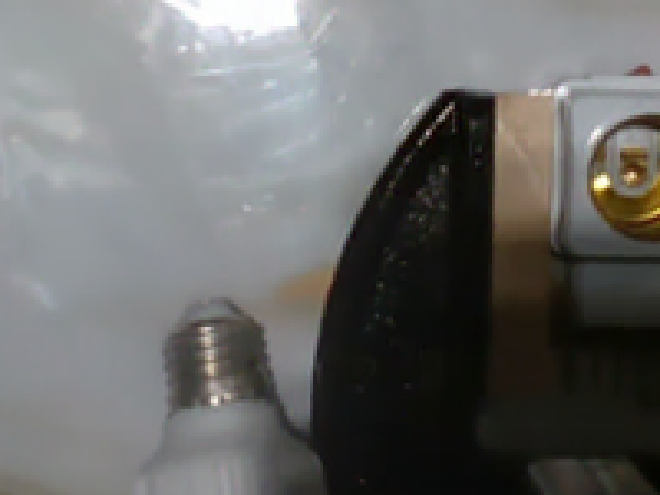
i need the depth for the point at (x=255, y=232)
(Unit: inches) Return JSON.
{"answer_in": 15.4}
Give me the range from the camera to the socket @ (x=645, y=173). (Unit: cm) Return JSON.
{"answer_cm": 36.6}
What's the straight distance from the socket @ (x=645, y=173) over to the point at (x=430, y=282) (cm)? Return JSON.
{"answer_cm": 6.0}
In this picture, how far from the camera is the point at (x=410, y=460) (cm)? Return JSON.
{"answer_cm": 38.5}
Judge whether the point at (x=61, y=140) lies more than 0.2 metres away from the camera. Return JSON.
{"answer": true}
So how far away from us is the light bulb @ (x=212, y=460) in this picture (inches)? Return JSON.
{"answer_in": 14.1}
